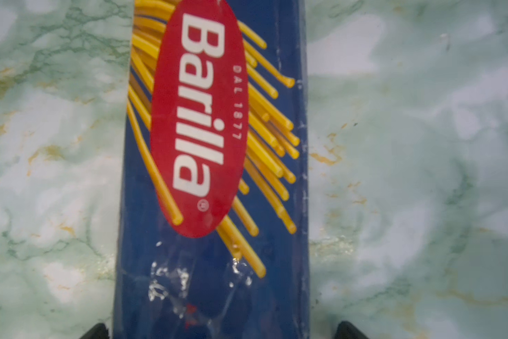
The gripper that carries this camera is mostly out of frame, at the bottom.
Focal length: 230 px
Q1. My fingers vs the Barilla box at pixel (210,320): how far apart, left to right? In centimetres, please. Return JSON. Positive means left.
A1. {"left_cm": 0.2}

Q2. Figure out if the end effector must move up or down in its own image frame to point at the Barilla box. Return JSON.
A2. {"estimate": "up"}

